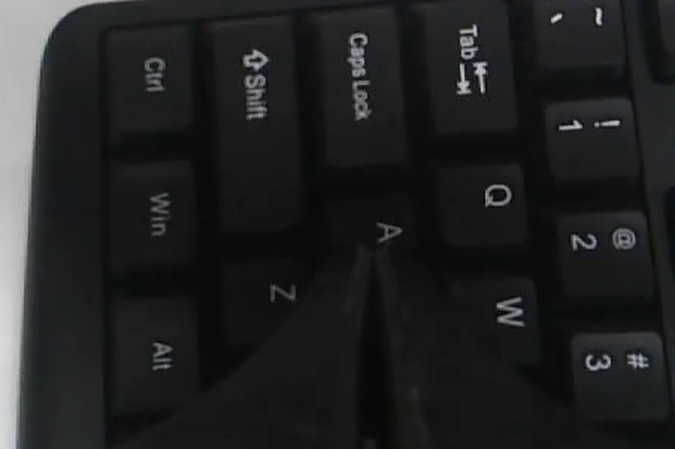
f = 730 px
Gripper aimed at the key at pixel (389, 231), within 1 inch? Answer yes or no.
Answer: yes
